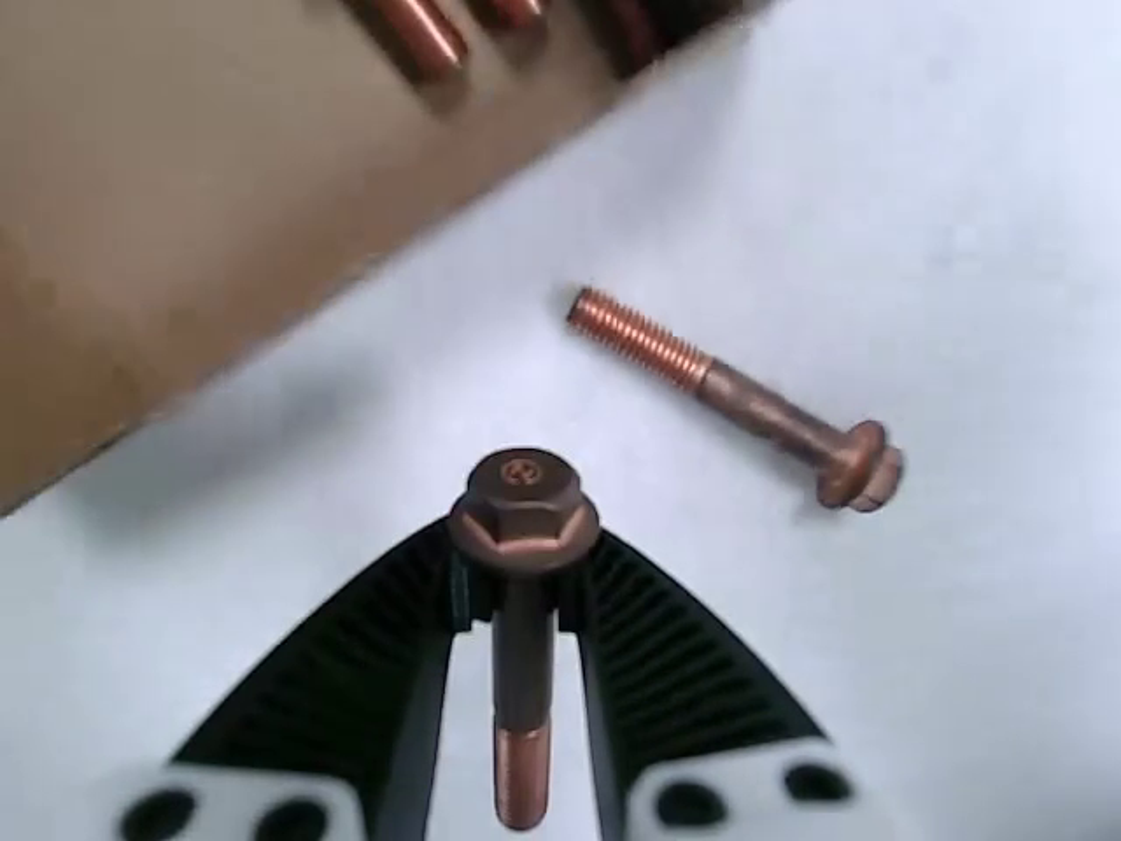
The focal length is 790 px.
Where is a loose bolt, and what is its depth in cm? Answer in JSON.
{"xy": [736, 400], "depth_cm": 15.2}
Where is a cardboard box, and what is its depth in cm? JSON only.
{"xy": [177, 211], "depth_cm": 14.9}
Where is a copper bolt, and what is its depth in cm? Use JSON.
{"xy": [521, 666], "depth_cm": 12.8}
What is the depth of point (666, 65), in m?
0.136
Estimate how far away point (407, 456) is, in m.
0.168
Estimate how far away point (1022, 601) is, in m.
0.180
